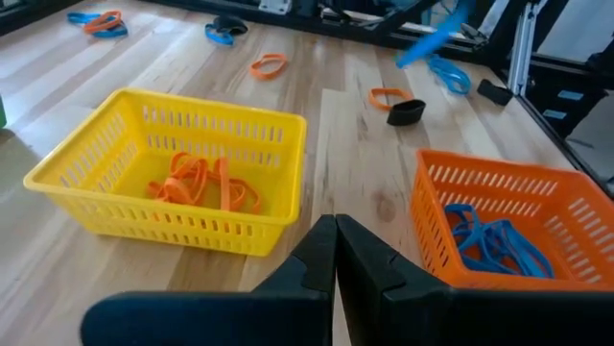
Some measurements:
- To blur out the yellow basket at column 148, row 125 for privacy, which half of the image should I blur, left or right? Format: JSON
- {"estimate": "left"}
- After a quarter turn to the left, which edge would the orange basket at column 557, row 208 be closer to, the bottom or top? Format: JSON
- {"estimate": "top"}
